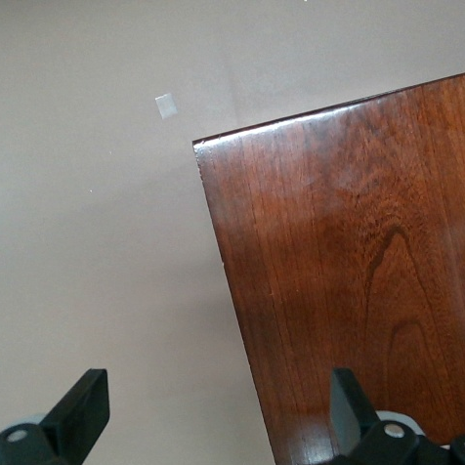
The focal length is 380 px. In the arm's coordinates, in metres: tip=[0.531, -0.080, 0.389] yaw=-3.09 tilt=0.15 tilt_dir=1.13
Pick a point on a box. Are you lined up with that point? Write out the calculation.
Box: pixel (367, 283)
Going straight down, the gripper lands at: (246, 261)
Error right in the picture ≈ 0.110 m
Error up in the picture ≈ -0.021 m
Picture right, in the arm's axes = (cos(yaw), sin(yaw)) = (cos(-3.09), sin(-3.09)) = (-0.999, -0.052)
Picture up, in the arm's axes = (-sin(yaw), cos(yaw)) = (0.052, -0.999)
Move = error right · picture right + error up · picture up = 0.110 · (-0.999, -0.052) + (-0.021) · (0.052, -0.999) = (-0.111, 0.015) m
Goal = tip + move = (0.531, -0.080) + (-0.111, 0.015) = (0.420, -0.065) m
Length of the move = √((-0.111)² + 0.015²) = 0.112 m
Lined up (within 0.02 m)? 0.112 ≥ 0.02, so no
